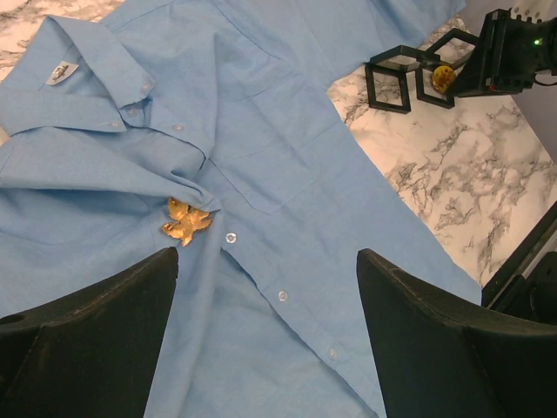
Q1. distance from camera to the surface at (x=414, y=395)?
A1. approximately 8.7 centimeters

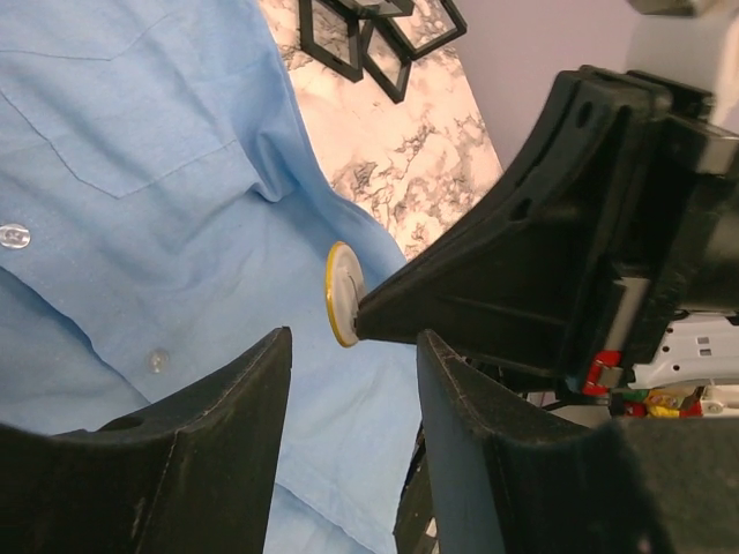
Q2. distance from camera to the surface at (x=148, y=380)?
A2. approximately 22.4 centimeters

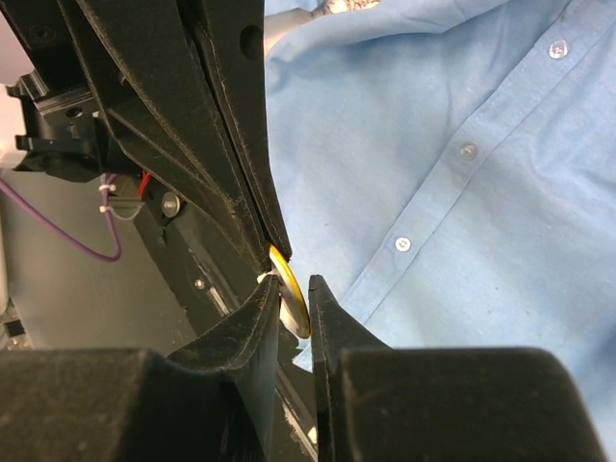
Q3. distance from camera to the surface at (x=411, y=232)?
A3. approximately 30.1 centimeters

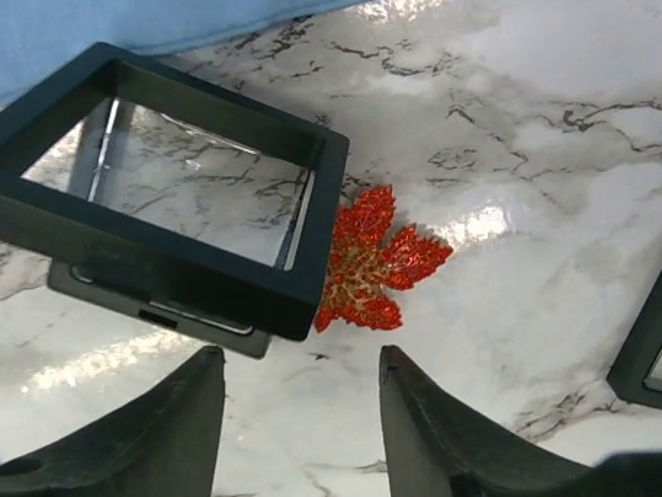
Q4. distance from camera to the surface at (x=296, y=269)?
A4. approximately 10.3 centimeters

